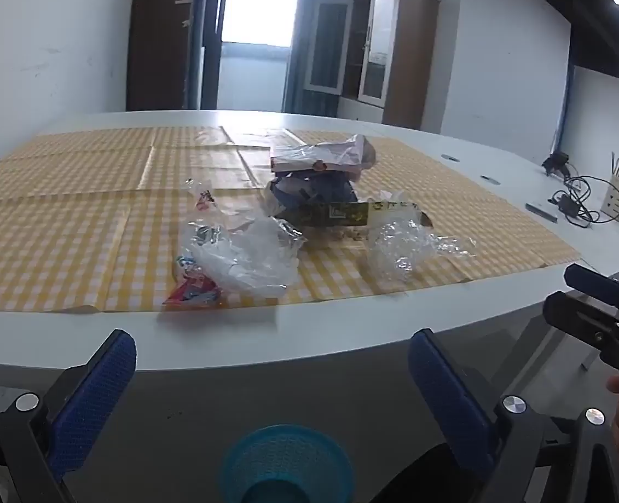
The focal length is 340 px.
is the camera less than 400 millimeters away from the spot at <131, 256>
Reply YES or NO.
YES

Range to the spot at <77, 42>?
967 millimeters

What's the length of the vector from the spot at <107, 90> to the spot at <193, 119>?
1132 millimeters

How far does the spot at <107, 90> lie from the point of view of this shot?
1571 millimeters

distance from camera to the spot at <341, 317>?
292 millimeters

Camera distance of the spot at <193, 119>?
991 millimeters

